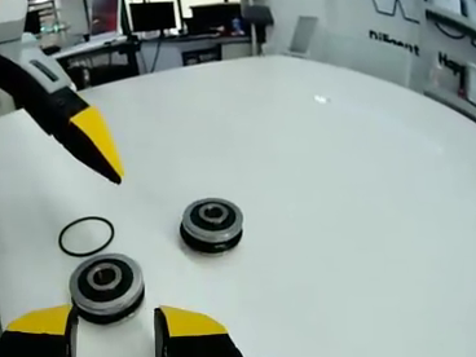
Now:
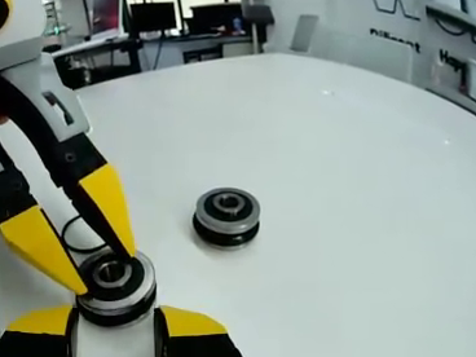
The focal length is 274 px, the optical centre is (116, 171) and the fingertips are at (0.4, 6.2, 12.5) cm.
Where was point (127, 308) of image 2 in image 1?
[118, 308]
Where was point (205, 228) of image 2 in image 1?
[190, 236]
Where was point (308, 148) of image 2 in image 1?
[298, 155]
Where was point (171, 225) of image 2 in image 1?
[160, 233]
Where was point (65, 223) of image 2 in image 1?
[62, 228]
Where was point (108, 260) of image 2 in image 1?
[101, 264]
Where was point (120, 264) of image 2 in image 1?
[112, 268]
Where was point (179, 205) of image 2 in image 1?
[168, 212]
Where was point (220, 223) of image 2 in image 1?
[205, 232]
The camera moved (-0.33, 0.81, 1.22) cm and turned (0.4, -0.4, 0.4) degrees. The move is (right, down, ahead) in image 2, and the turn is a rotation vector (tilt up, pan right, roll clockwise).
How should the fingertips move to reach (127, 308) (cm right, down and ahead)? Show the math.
Match in image 1: (118, 308)
Lens distortion: too large to triangulate
Estimated depth ≈ 11.3 cm
Right of the camera ≈ 0.5 cm
Down from the camera ≈ 6.2 cm
From the fingertips = (right, down, depth) − fingertips = (0.5, 6.2, 11.3) − (0.4, 6.2, 12.5) = (0.1, 0.0, -1.2) cm
Would the fingertips close on that exact spot? yes
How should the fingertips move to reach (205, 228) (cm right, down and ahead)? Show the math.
Match in image 1: (190, 236)
Lens distortion: too large to triangulate
Estimated depth ≈ 15.4 cm
Right of the camera ≈ 5.3 cm
Down from the camera ≈ 3.4 cm
From the fingertips = (right, down, depth) − fingertips = (5.3, 3.4, 15.4) − (0.4, 6.2, 12.5) = (4.9, -2.8, 2.9) cm
Would the fingertips close on that exact spot? no
